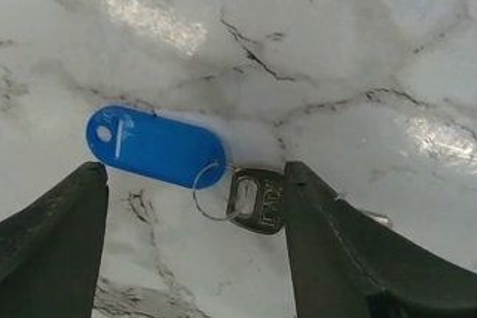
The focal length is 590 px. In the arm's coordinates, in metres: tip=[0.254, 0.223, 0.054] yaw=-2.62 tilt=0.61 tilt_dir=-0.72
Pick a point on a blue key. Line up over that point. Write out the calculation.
Blue key: pixel (141, 143)
Where the gripper would land: (225, 122)
Gap right in the picture ≈ -0.027 m
Gap up in the picture ≈ -0.007 m
Picture right, in the arm's axes = (cos(yaw), sin(yaw)) = (cos(-2.62), sin(-2.62)) = (-0.867, -0.498)
Picture up, in the arm's axes = (-sin(yaw), cos(yaw)) = (0.498, -0.867)
Move = gap right × picture right + gap up × picture up = -0.027 × (-0.867, -0.498) + (-0.007) × (0.498, -0.867) = (0.020, 0.020) m
Goal = tip + move = (0.254, 0.223) + (0.020, 0.020) = (0.274, 0.243) m
Length of the move = √(0.020² + 0.020²) = 0.028 m
Lined up to begin with (within 0.02 m)? 0.028 ≥ 0.02, so no
